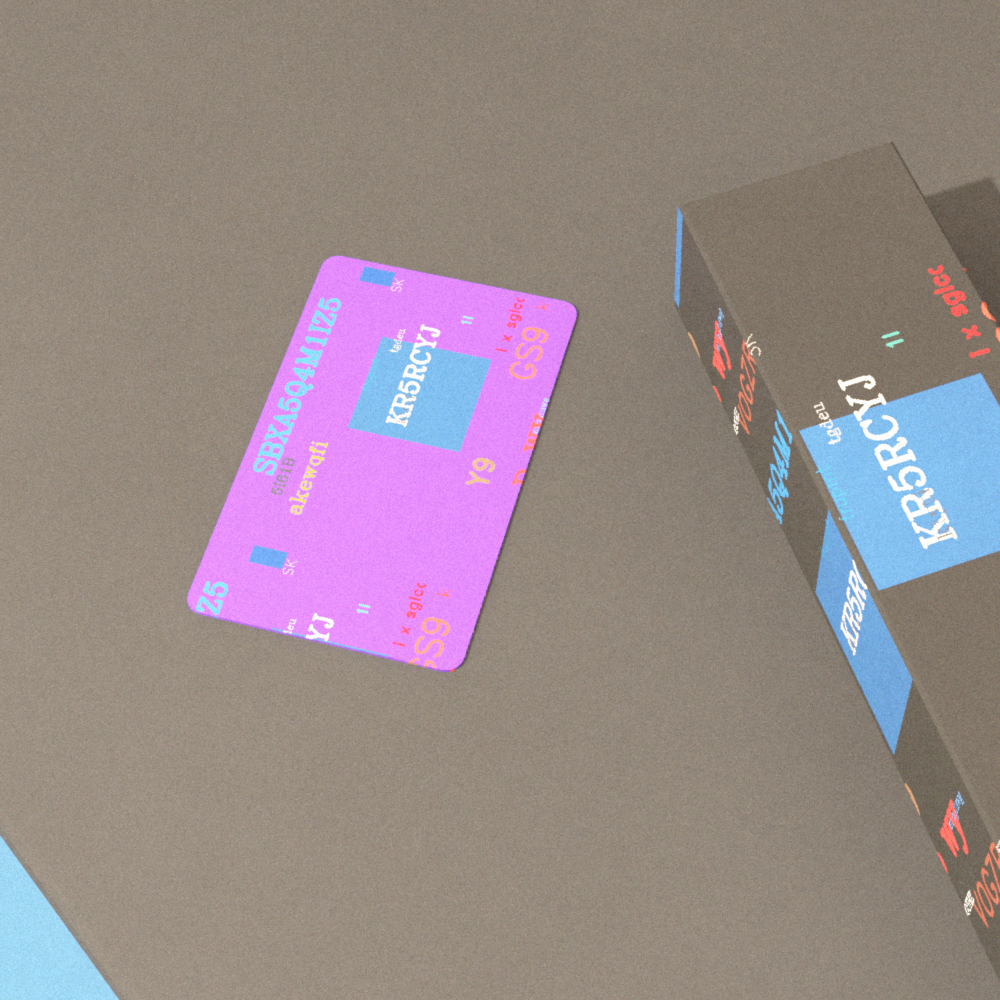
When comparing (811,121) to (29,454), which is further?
(811,121)

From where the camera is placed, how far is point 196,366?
1.461ft

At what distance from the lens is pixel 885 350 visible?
0.400 meters

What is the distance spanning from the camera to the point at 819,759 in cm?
39.4

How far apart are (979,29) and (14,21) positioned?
21.3 centimetres

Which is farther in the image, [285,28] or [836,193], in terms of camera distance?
[285,28]

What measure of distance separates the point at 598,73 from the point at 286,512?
12.6 cm

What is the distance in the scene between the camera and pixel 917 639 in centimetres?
36.9

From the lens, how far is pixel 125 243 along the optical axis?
46.3 cm

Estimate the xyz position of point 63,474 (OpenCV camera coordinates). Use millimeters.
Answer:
(-85, -5, 433)

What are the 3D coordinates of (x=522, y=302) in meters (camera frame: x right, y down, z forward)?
(0.005, -0.040, 0.449)

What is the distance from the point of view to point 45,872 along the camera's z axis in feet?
1.281

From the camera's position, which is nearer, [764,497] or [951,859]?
[951,859]

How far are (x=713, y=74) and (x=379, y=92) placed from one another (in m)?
0.072

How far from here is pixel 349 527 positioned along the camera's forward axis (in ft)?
1.388

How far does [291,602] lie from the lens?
0.415 metres

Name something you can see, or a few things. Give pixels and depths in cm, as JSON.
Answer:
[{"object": "card", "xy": [386, 463], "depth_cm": 43.0}]

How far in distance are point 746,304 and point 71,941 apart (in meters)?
0.742
